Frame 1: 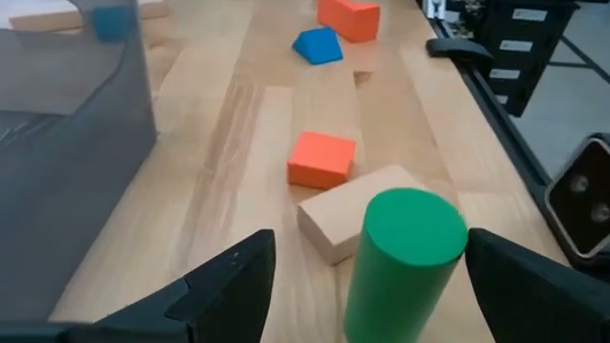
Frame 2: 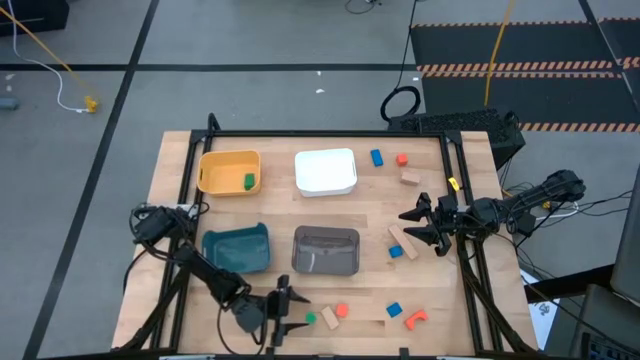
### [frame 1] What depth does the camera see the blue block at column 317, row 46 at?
12.1 inches

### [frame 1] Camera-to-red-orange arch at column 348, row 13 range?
13.1 inches

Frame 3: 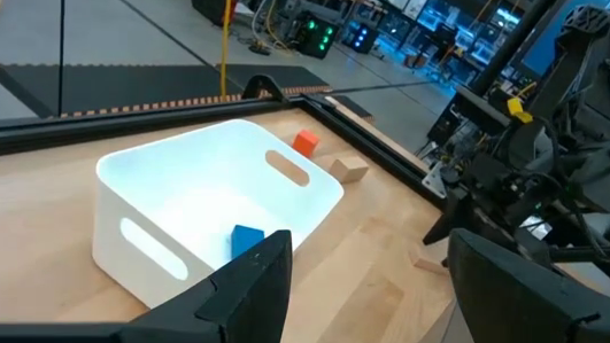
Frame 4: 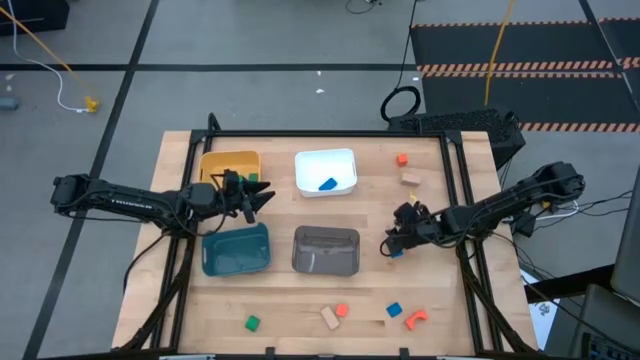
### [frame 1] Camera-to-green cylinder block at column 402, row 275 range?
3.8 inches

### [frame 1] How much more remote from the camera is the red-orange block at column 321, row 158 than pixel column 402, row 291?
3.6 inches

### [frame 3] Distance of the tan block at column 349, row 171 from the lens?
22.0 inches

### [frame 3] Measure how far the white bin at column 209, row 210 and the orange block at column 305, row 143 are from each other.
9.1 inches

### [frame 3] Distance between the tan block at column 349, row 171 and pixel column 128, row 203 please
14.4 inches

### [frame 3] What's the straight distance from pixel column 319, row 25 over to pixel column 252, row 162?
167.1 inches

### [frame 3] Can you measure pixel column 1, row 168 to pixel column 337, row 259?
12.3 inches

